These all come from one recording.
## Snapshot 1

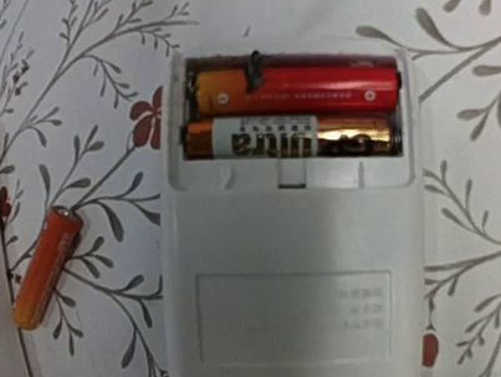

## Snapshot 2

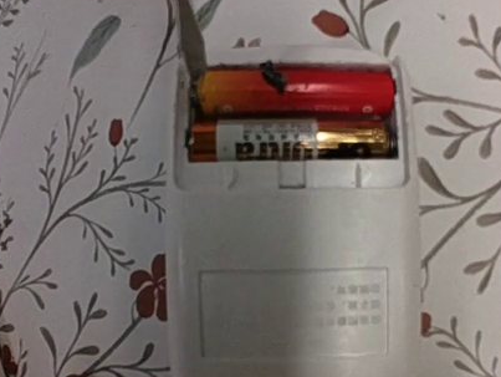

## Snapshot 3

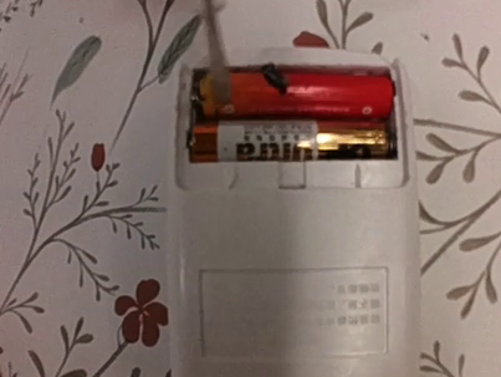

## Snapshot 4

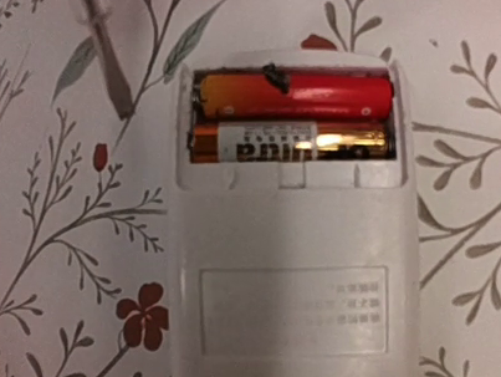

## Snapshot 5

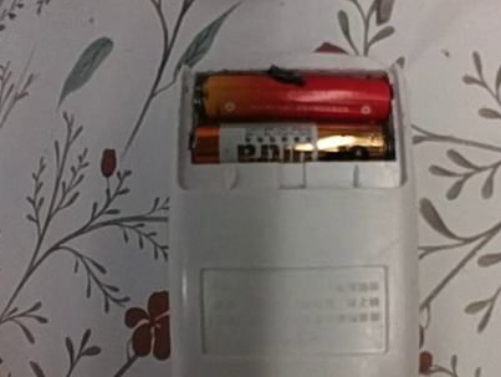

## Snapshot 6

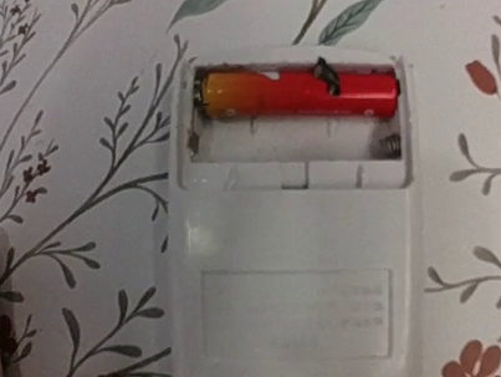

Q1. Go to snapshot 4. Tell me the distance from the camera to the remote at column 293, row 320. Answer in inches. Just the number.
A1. 3.2

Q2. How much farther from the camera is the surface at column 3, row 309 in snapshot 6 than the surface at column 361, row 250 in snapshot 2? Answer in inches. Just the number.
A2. 1.0

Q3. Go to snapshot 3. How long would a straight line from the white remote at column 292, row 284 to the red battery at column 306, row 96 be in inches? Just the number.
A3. 1.6

